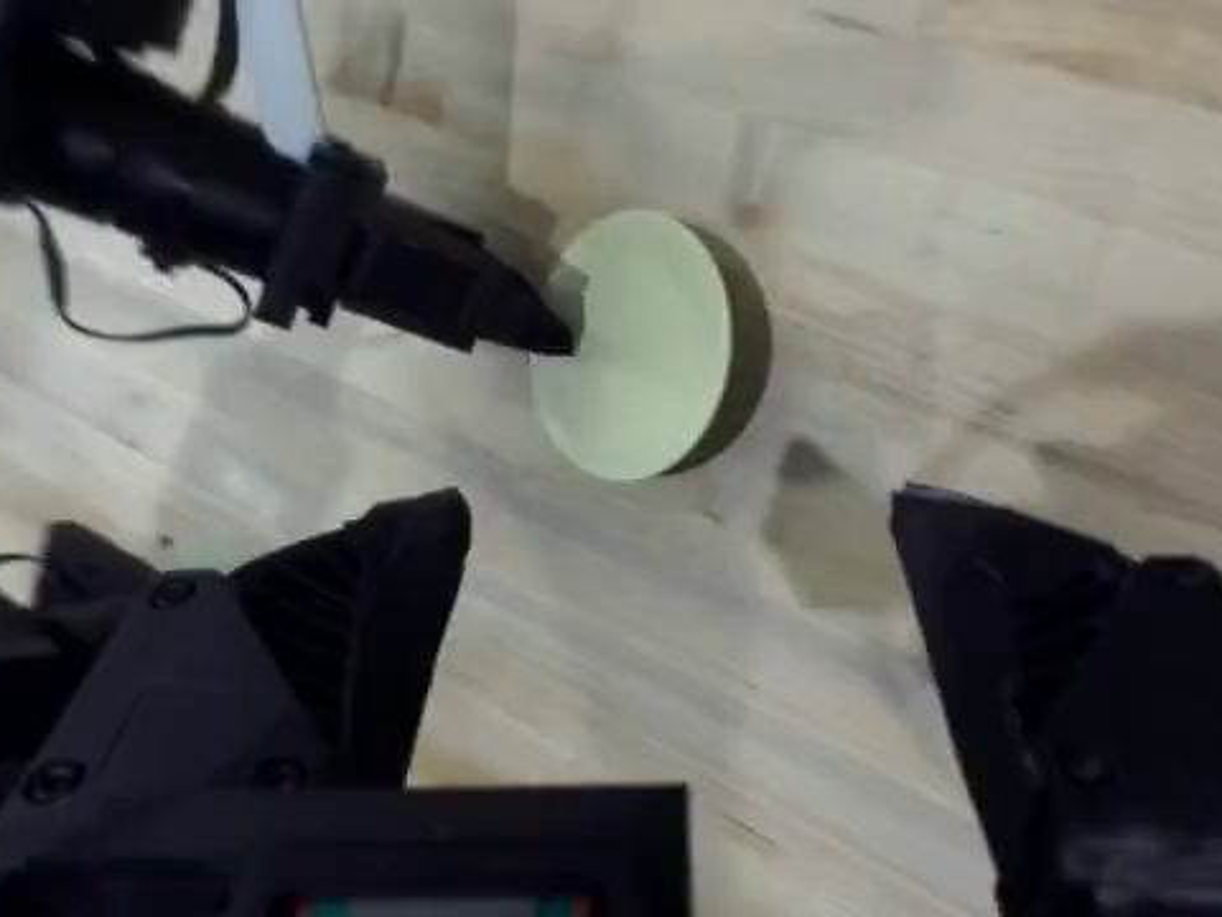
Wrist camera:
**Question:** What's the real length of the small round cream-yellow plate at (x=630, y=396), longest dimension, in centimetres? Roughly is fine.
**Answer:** 11 centimetres

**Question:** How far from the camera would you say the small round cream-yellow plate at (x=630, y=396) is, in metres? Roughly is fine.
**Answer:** 0.40 metres

